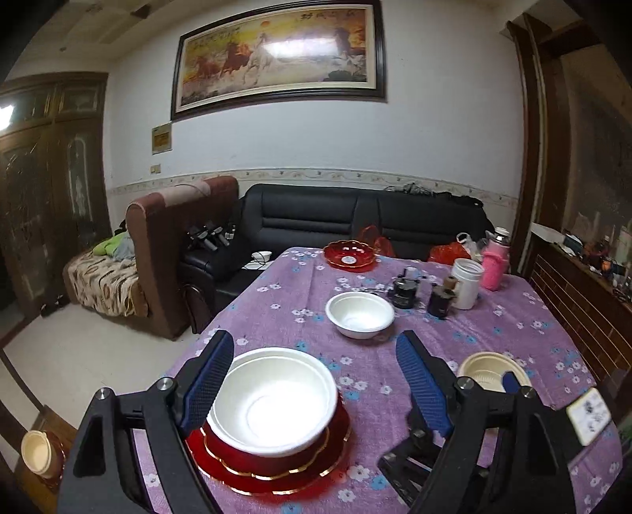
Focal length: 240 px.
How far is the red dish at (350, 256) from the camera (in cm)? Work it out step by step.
Real span ≈ 16.0 cm
Opposite edges: (323, 251), (374, 259)
Span in pixels = sqrt((374 - 323)^2 + (259 - 251)^2) = 52 px
Distance from the camera = focal length * real span / span in pixels = 240 * 16.0 / 52 = 73.8 cm
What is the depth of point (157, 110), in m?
1.683
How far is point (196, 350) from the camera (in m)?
0.379
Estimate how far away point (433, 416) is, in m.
0.072
